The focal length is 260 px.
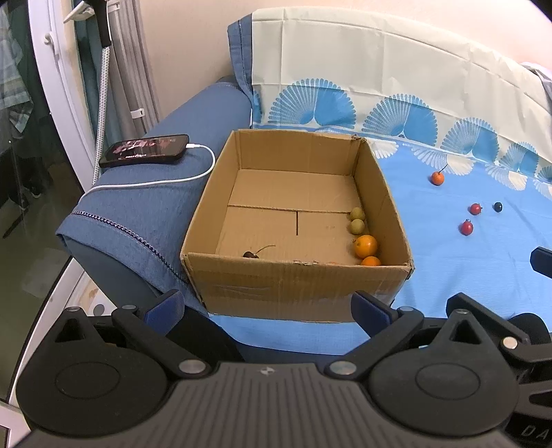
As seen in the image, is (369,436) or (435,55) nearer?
(369,436)

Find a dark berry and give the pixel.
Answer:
(497, 206)

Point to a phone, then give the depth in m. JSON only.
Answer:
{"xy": [145, 150], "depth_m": 0.384}

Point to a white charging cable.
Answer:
(165, 181)

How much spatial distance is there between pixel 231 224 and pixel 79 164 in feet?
2.957

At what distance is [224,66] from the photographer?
84.5cm

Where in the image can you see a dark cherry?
[249,255]

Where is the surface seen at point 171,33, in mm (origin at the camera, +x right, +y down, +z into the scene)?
(-394, -792, 749)

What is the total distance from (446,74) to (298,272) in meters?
0.821

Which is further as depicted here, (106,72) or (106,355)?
(106,72)

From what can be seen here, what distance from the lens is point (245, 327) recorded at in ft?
1.198

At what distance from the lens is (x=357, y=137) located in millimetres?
500

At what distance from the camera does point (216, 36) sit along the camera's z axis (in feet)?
2.473

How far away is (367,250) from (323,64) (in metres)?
0.588

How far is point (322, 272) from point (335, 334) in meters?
0.134

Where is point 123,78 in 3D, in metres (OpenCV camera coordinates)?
(-0.486, -0.508, 0.641)

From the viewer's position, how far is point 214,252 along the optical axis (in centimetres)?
41.6

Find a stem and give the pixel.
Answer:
[443,168]

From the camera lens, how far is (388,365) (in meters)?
0.057

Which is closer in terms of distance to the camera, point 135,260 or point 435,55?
point 135,260

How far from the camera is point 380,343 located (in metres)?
0.069

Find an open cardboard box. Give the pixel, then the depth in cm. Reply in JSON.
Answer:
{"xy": [296, 286], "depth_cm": 30.5}

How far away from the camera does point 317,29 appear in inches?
22.83
